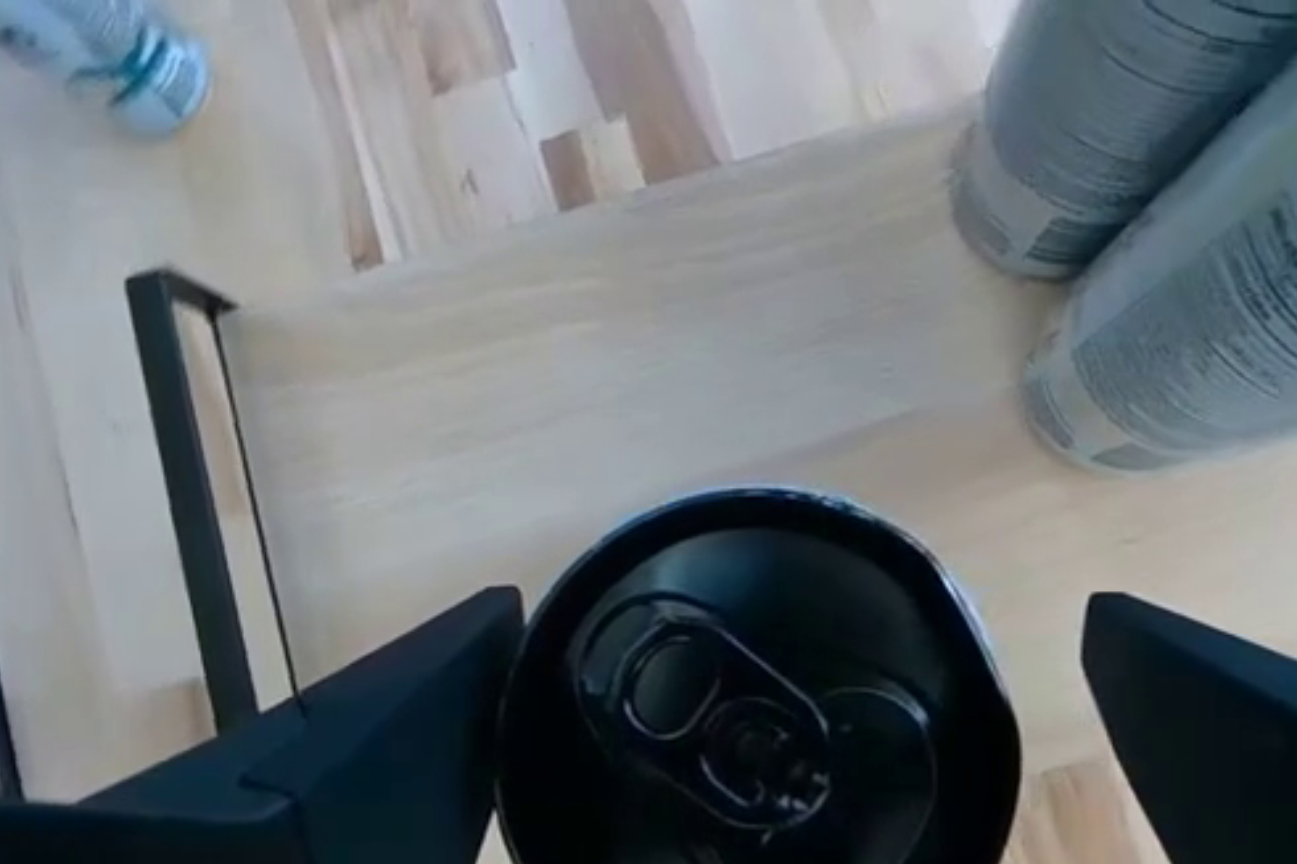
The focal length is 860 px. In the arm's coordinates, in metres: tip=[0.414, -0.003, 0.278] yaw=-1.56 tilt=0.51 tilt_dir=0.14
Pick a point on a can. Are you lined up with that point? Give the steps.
Can: at (764, 720)
Going straight down, the gripper lands at: (829, 620)
Error right in the picture ≈ -0.007 m
Error up in the picture ≈ -0.010 m
Picture right, in the arm's axes = (cos(yaw), sin(yaw)) = (cos(-1.56), sin(-1.56)) = (0.011, -1.000)
Picture up, in the arm's axes = (-sin(yaw), cos(yaw)) = (1.000, 0.011)
Move = error right × picture right + error up × picture up = -0.007 × (0.011, -1.000) + (-0.010) × (1.000, 0.011) = (-0.010, 0.007) m
Goal = tip + move = (0.414, -0.003) + (-0.010, 0.007) = (0.404, 0.004) m
Distance to move = √((-0.010)² + 0.007²) = 0.012 m
Lined up (within 0.02 m)? 0.012 < 0.02, so yes
